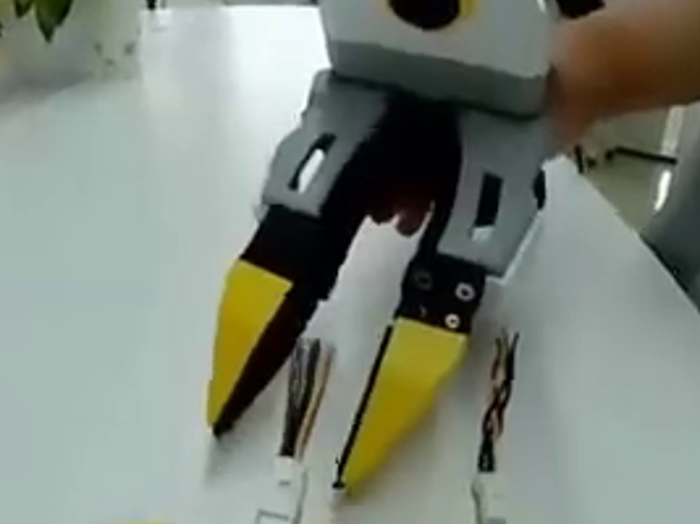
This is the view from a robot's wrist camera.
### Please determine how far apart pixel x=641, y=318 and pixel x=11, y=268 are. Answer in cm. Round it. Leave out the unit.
31

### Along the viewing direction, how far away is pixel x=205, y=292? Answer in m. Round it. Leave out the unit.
0.23

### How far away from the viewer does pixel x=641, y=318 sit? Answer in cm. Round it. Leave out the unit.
24

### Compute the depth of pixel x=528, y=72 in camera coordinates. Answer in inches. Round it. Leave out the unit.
6

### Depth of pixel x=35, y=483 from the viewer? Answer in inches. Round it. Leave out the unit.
5

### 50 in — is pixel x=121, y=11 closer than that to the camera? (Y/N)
Y

